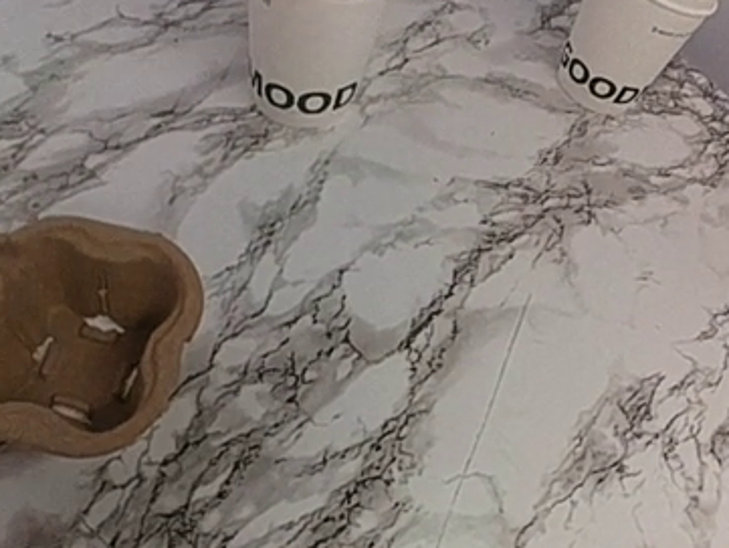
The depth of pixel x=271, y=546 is 0.266 metres.
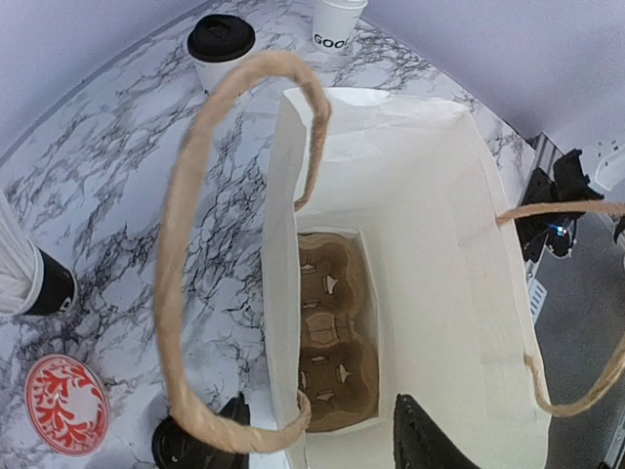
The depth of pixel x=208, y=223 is 0.397 metres.
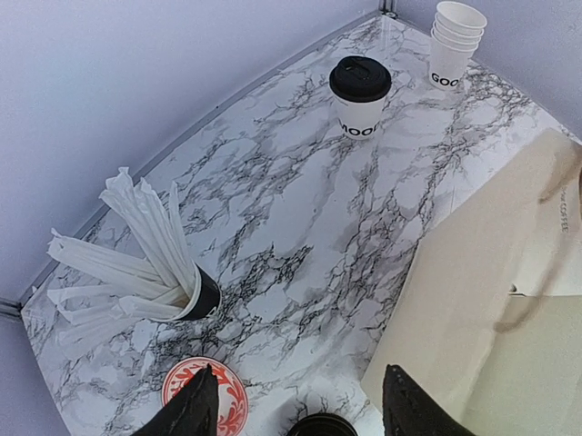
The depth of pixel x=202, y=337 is 0.401 metres.
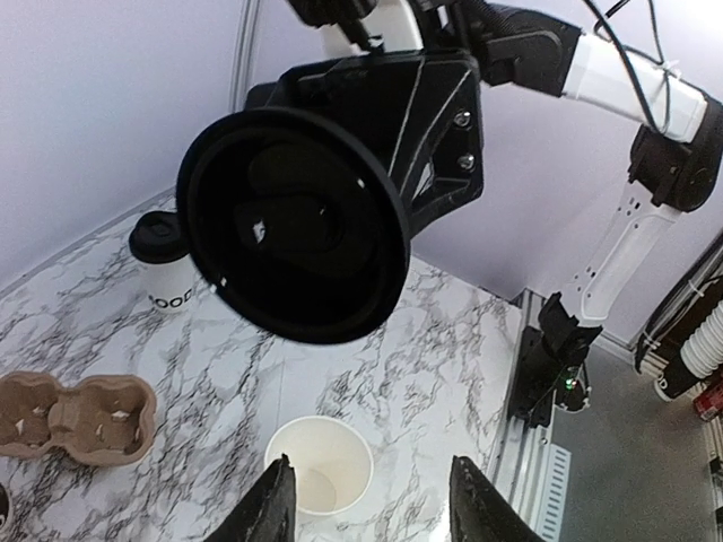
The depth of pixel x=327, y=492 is 0.356 metres.
